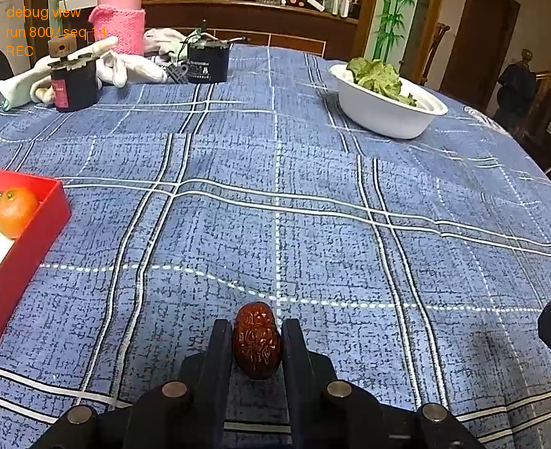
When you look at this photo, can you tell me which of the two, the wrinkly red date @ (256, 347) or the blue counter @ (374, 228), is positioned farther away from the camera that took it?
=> The blue counter
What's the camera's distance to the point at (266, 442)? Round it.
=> 10 centimetres
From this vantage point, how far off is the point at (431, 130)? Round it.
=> 40 centimetres
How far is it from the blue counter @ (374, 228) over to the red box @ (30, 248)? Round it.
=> 21 centimetres
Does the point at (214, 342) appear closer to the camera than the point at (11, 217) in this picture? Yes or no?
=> Yes
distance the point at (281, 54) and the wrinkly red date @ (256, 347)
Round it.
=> 53 centimetres
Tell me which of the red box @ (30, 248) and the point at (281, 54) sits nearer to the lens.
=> The red box @ (30, 248)
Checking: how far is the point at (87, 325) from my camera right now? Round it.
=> 12 centimetres
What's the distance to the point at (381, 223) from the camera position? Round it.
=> 22 centimetres
